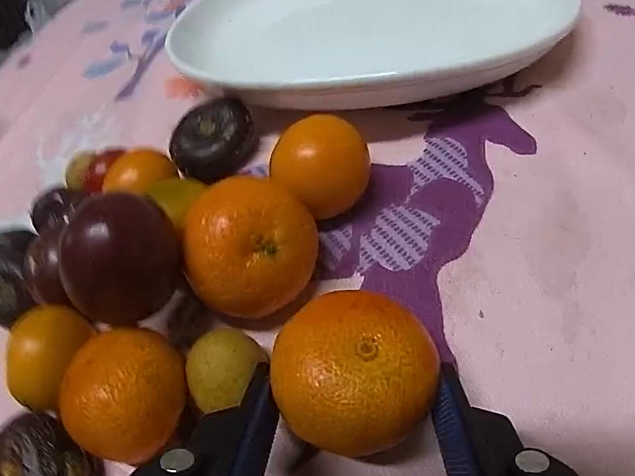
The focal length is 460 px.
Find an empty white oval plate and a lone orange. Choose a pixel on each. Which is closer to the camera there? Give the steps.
Empty white oval plate: pixel (377, 19), depth ≈ 26.5 cm
Lone orange: pixel (356, 374), depth ≈ 9.8 cm
Compare the depths: 9.8 < 26.5
Answer: lone orange
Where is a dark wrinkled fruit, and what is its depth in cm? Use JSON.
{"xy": [40, 460], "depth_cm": 10.6}
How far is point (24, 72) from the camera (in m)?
0.38
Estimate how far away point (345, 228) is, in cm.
17.1
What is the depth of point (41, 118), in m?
0.29
